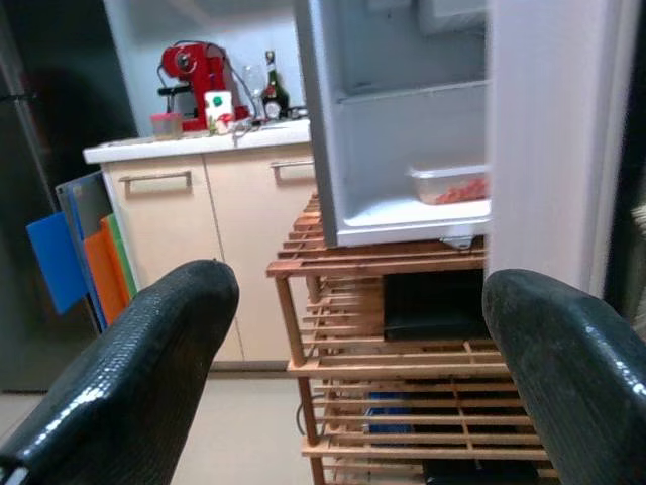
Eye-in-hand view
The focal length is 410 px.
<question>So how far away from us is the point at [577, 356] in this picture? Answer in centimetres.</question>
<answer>6.7 cm</answer>
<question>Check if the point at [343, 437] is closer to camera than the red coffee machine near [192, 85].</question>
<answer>yes</answer>
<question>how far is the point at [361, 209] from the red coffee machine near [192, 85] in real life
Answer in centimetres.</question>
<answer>88.0 cm</answer>
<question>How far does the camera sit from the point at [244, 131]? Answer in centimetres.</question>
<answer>103.1 cm</answer>
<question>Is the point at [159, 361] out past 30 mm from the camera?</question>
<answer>yes</answer>
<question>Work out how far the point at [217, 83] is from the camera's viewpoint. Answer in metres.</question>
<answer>1.329 m</answer>
